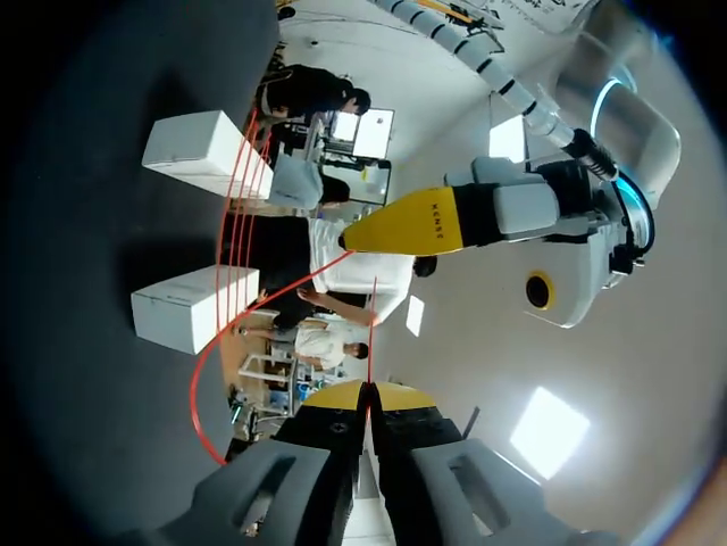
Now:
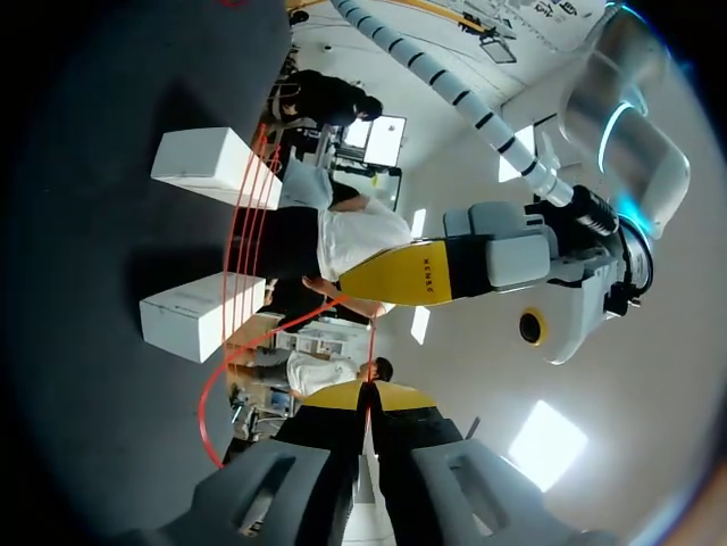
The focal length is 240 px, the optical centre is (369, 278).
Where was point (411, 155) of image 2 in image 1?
[400, 147]
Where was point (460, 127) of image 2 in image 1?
[448, 121]
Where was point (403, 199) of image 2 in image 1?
[393, 192]
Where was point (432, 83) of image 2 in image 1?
[434, 36]
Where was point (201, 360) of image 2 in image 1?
[195, 351]
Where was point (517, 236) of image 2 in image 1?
[522, 183]
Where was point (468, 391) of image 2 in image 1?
[466, 381]
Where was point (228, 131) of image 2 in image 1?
[221, 114]
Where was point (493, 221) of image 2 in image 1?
[497, 172]
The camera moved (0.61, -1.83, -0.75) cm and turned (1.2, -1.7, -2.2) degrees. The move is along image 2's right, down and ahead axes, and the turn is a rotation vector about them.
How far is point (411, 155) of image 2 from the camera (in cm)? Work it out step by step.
In image 1: (400, 147)
Lens distortion: too large to triangulate
Depth by eye ~ 473.3 cm
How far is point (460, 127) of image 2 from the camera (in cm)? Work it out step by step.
In image 1: (448, 121)
Lens distortion: too large to triangulate
Depth by eye ~ 312.9 cm
